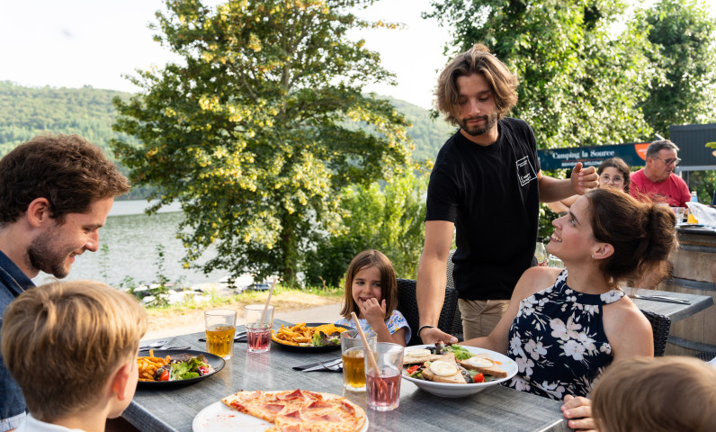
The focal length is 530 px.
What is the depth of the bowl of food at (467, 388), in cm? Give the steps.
Edges: (404, 370), (516, 374)
Real size ≈ 34.6 cm
Size in the image = √((516 - 404)² + (374 - 370)²) = 112 px
Distance = focal length × real size / size in the image = 530 × 34.6 / 112 = 163.7 cm
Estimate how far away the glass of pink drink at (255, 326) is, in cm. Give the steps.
Edges: (259, 304), (259, 353)
Real size ≈ 19.4 cm
Size in the image = 353 - 304 = 49 px
Distance = focal length × real size / size in the image = 530 × 19.4 / 49 = 209.8 cm
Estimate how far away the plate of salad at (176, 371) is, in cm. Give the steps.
Edges: (138, 364), (225, 364)
Real size ≈ 28.8 cm
Size in the image = 225 - 138 = 87 px
Distance = focal length × real size / size in the image = 530 × 28.8 / 87 = 175.4 cm
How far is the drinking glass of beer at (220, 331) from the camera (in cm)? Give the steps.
Edges: (225, 309), (225, 360)
Real size ≈ 19.5 cm
Size in the image = 360 - 309 = 51 px
Distance = focal length × real size / size in the image = 530 × 19.5 / 51 = 202.6 cm
